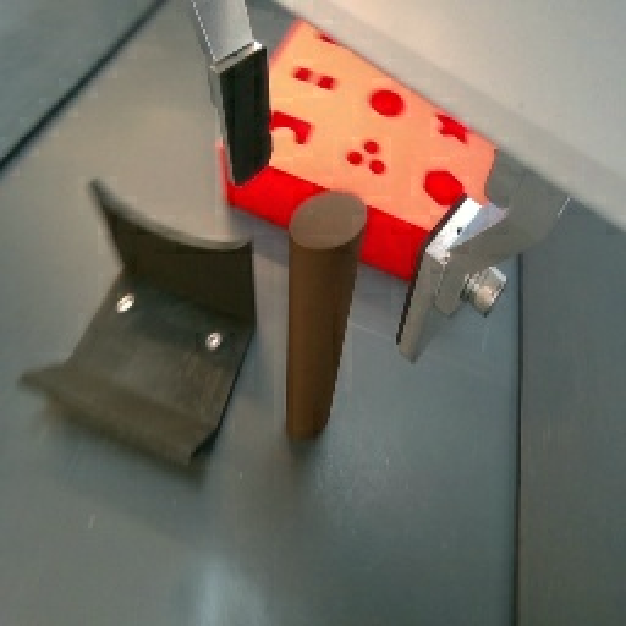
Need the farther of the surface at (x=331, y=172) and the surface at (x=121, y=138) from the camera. surface at (x=121, y=138)
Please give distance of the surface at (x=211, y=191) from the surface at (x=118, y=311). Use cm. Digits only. 12.7
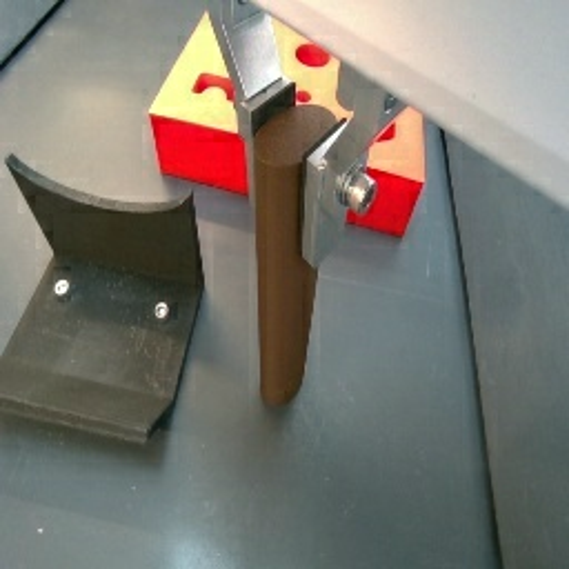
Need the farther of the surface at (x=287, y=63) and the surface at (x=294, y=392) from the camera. surface at (x=287, y=63)
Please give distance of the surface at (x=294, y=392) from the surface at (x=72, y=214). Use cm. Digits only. 17.6
